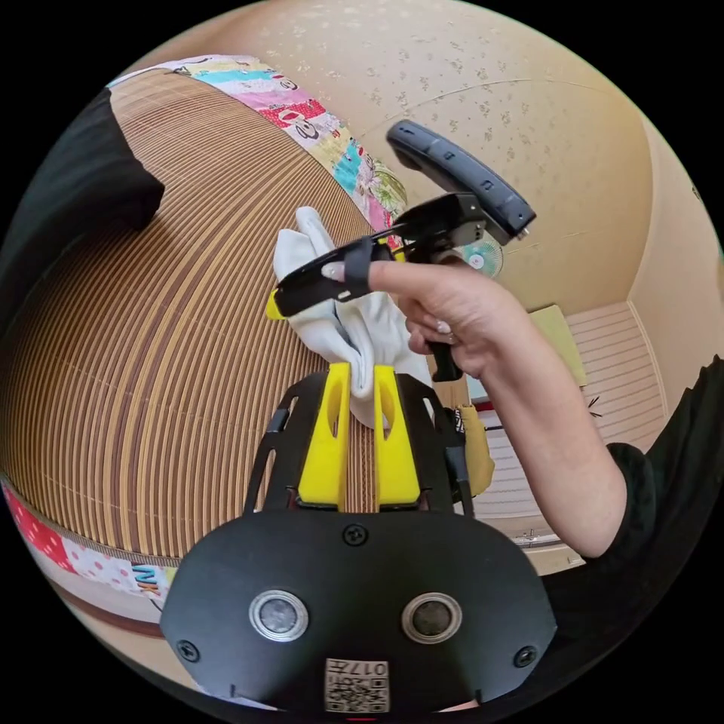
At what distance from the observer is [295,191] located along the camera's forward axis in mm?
295

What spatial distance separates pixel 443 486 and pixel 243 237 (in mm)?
311

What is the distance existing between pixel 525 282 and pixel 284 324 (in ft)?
6.522

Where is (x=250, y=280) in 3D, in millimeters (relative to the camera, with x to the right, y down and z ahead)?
(-136, -106, 216)

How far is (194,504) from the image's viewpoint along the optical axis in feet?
0.422

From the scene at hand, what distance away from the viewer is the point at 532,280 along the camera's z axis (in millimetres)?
1384

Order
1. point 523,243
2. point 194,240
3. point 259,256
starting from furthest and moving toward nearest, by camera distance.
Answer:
1. point 523,243
2. point 259,256
3. point 194,240

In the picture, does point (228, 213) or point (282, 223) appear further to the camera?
point (282, 223)

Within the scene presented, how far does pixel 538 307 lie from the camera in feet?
5.380

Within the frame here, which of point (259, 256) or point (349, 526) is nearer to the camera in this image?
point (349, 526)

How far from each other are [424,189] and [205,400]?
134.8cm

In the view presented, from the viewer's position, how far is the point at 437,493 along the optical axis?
0.202 ft

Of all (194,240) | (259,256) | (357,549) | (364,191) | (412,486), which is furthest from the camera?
(364,191)

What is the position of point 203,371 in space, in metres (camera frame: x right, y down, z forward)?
(-0.152, 0.001, 0.164)

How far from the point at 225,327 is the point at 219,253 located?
0.299 feet

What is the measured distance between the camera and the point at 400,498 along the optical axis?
2.40 inches

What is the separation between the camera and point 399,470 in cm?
6.9

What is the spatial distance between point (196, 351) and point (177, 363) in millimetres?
22

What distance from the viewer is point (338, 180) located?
0.434 meters

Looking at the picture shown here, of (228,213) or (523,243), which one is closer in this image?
(228,213)

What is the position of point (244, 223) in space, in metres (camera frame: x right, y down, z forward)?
(-0.159, -0.192, 0.212)

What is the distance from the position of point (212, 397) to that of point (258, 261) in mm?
173

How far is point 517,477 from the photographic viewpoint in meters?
1.509
